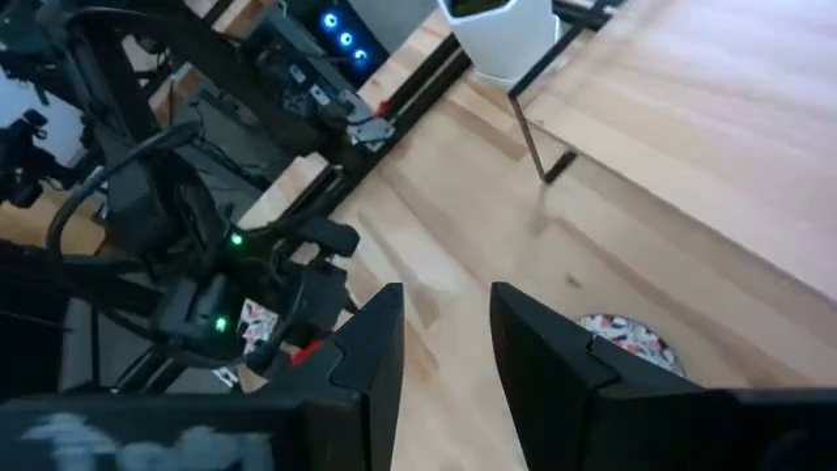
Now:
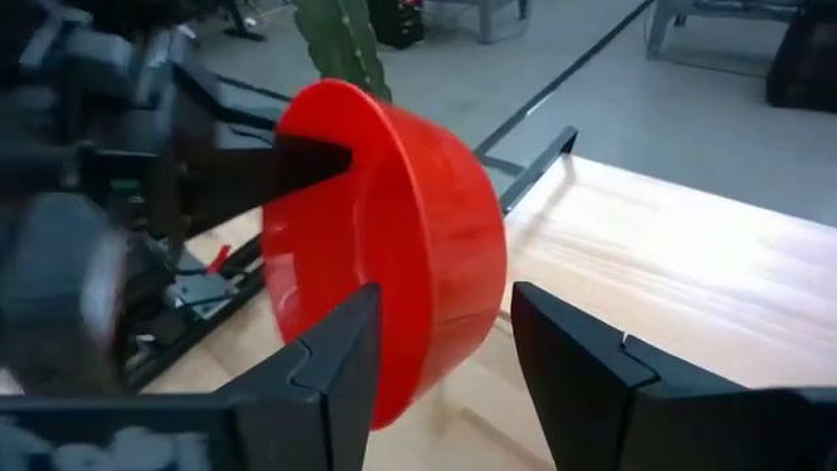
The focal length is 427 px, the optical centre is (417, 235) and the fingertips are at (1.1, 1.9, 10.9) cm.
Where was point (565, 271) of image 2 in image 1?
[628, 98]
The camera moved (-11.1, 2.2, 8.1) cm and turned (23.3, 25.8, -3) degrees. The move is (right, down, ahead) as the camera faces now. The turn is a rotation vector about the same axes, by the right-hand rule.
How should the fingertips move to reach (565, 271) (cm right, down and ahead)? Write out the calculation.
Same point in image 1: (628, 98)
Lens distortion: small
With the camera's turn undone = (628, 98) rotated by (-23.3, -25.8, 3) degrees = (417, 288)
Shift in x = 417 − 565 = -148 px
Pixels from centre = 417 − 417 = 0 px
Depth = (focal length × move right − pixels from centre × move ahead) ÷ shift = (427 × (-11.1) − 0 × 8.1) ÷ (-148) = (-4739.7 − 0) ÷ (-148) = -4739.7 ÷ (-148) = 32.0 cm
Right of the camera = (x − centre x) × depth ÷ focal length = (565 − 417) × 32.0 ÷ 427 = 11.1 cm
Down from the camera = (y − centre y) × depth ÷ focal length = (271 − 235) × 32.0 ÷ 427 = 2.7 cm
Offset = (right, down, depth) − fingertips = (11.1, 2.7, 32.0) − (1.1, 1.9, 10.9) = (10.0, 0.8, 21.1) cm
Would closing now pinch that exact spot? no
